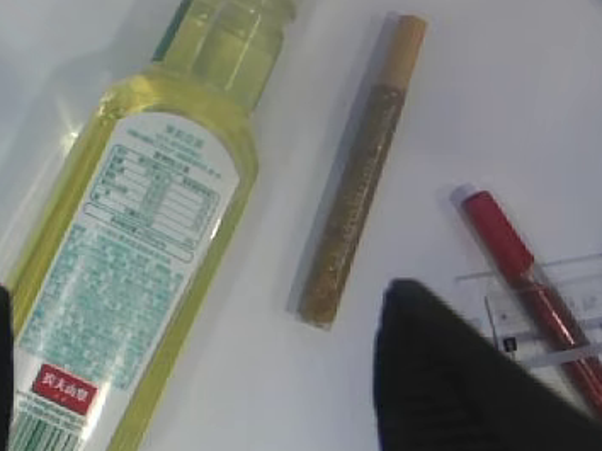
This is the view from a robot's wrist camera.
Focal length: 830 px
lateral correction for the oil bottle at [148, 283] = left
tool tip to the oil bottle at [148, 283] along axis (mm) = 121
